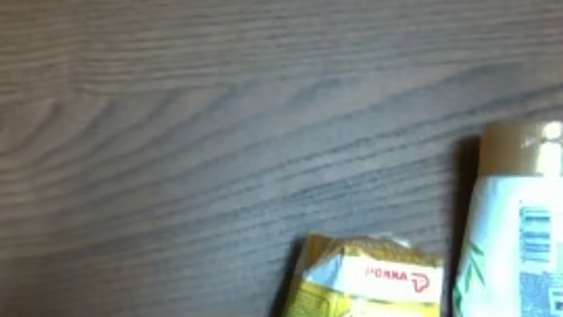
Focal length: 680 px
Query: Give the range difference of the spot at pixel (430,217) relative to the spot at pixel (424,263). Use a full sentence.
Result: Depth-wise, the spot at pixel (430,217) exceeds the spot at pixel (424,263) by 50 mm.
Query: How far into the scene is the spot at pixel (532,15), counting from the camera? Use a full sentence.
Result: The distance between the camera and the spot at pixel (532,15) comes out to 395 mm.
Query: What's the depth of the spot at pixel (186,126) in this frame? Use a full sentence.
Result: The camera sees the spot at pixel (186,126) at a depth of 361 mm.
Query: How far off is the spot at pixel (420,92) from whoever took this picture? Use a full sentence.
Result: The distance between the camera and the spot at pixel (420,92) comes out to 380 mm.
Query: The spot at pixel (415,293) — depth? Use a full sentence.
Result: In camera coordinates, the spot at pixel (415,293) has a depth of 312 mm.
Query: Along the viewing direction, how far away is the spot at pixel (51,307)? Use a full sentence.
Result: Relative to the camera, the spot at pixel (51,307) sits at a depth of 335 mm.
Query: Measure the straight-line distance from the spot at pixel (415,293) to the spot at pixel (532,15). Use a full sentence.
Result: The spot at pixel (415,293) and the spot at pixel (532,15) are 171 mm apart.
